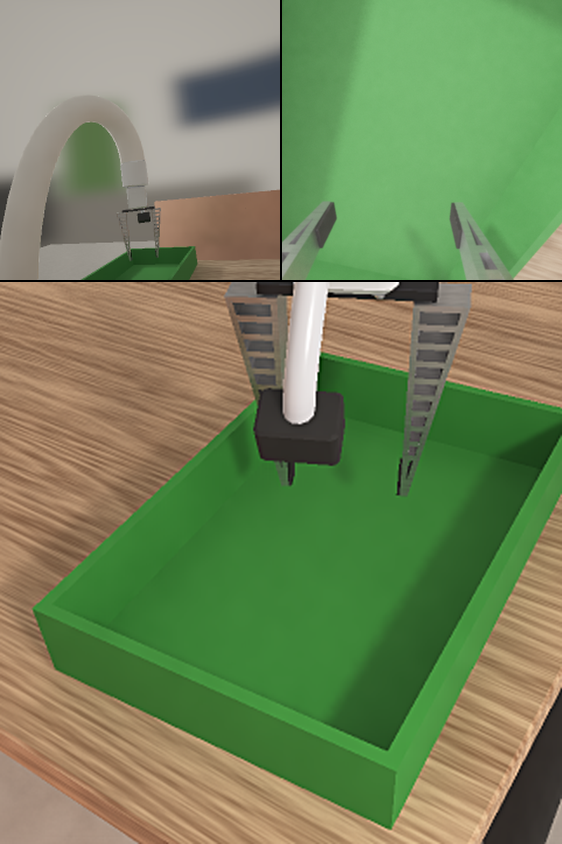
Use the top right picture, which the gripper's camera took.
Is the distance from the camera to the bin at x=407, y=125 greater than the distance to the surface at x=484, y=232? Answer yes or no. No.
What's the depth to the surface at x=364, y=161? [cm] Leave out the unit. 15.4
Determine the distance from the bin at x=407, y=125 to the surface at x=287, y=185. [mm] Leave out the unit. 116
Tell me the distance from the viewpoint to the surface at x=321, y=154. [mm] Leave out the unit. 149
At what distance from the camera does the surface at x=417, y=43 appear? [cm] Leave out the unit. 12.2
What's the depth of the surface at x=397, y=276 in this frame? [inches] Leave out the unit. 8.4
